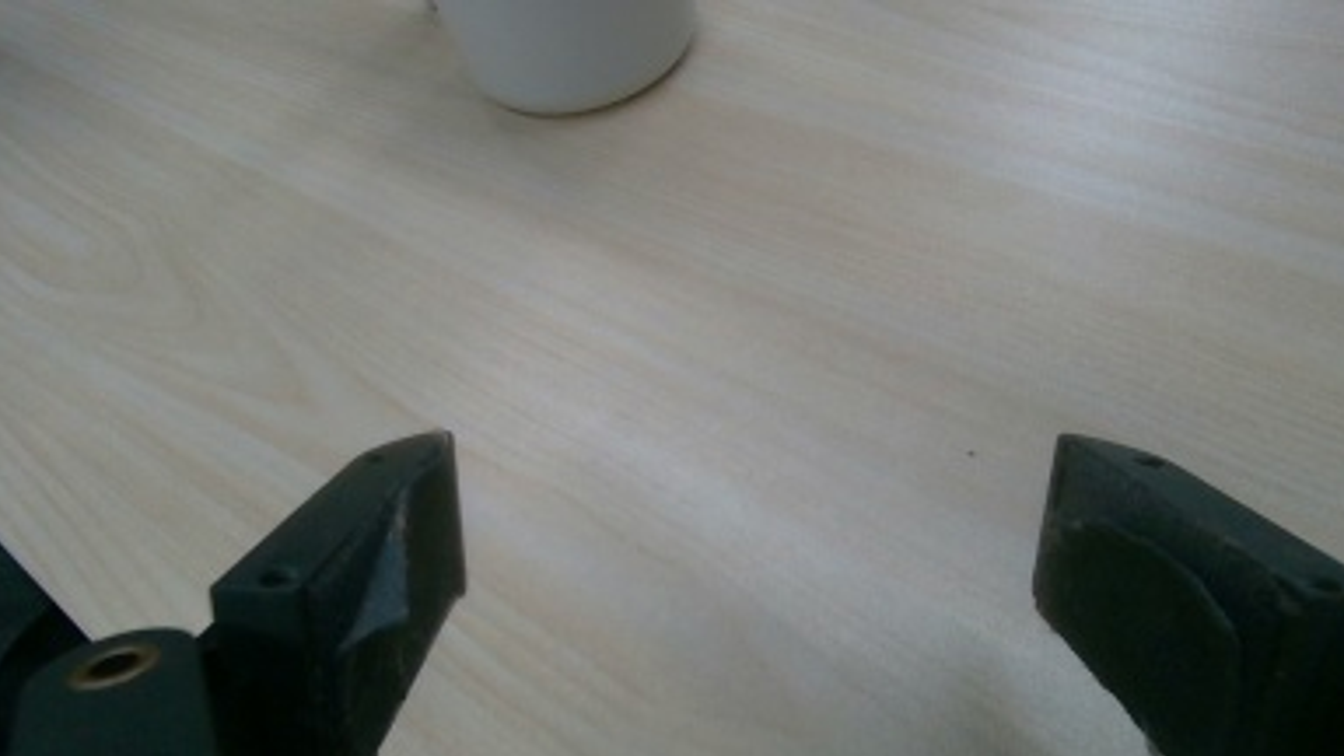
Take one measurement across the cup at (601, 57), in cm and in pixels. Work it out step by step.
Physical size ≈ 6.0 cm
Edges: (460, 57), (680, 57)
Apparent size = 680 − 460 = 220 px
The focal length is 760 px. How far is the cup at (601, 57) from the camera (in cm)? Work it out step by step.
Depth = focal length × physical size / apparent size = 760 × 6.0 / 220 = 20.7 cm
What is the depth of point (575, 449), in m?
0.15
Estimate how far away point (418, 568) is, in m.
0.08
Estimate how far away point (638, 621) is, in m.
0.13
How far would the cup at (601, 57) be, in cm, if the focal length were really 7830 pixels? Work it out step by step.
Depth = focal length × physical size / apparent size = 7830 × 6.0 / 220 = 213.5 cm
